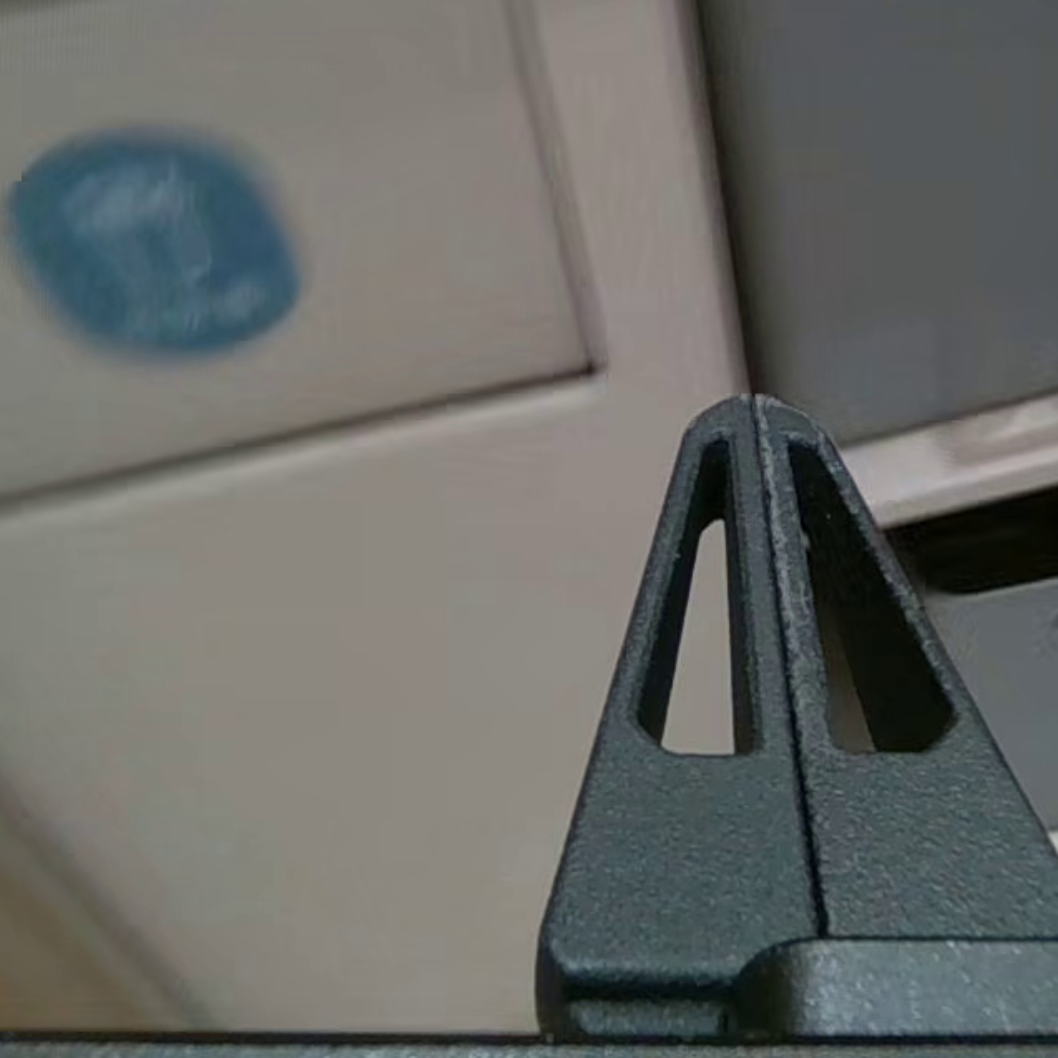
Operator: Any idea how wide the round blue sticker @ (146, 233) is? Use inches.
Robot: 3.7 in
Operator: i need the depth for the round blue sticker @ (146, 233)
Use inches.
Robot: 16.1 in
